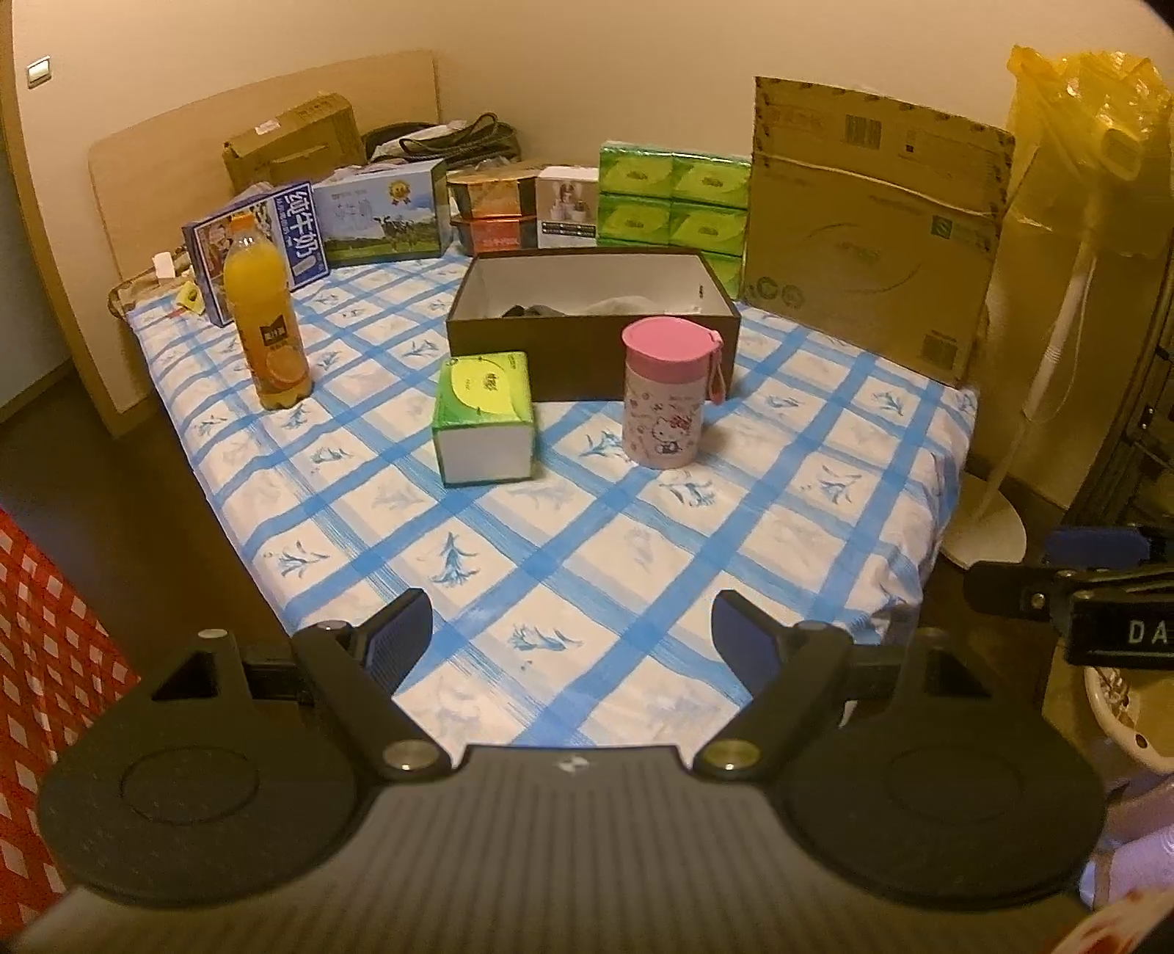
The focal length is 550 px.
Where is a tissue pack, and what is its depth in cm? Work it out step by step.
Position in the image: (483, 417)
Endpoints: (431, 424), (534, 415)
Size in pixels = sqrt((534 - 431)^2 + (424 - 415)^2) = 103 px
Actual size: about 10.0 cm
Depth = focal length * actual size / size in pixels = 550 * 10.0 / 103 = 53.4 cm
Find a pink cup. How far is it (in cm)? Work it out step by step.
Position in the image: (666, 402)
Endpoints: (672, 317), (674, 469)
Size in pixels = sqrt((674 - 672)^2 + (469 - 317)^2) = 152 px
Actual size: about 15.9 cm
Depth = focal length * actual size / size in pixels = 550 * 15.9 / 152 = 57.5 cm
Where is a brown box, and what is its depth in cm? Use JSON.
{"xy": [588, 349], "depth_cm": 62.0}
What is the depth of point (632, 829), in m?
0.048
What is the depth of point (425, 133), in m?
1.542
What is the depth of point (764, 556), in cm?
48.4
